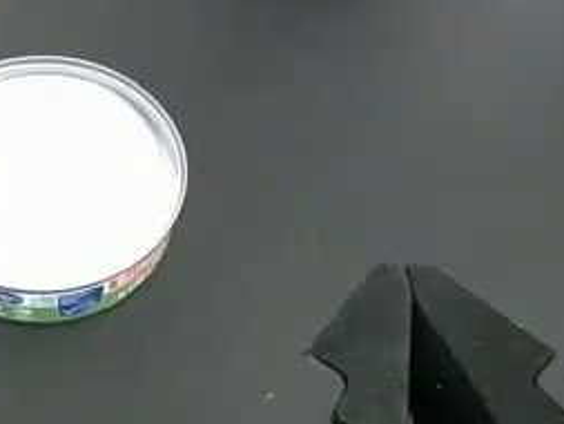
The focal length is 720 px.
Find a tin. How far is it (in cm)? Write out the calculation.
Location: (41, 164)
Edges: (41, 56), (41, 322)
Size in pixels = 322 − 56 = 266 px
Physical size ≈ 8.8 cm
Distance = focal length × physical size ÷ size in pixels = 720 × 8.8 ÷ 266 = 23.8 cm
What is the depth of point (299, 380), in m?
0.07
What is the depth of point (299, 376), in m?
0.07
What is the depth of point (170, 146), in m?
0.24
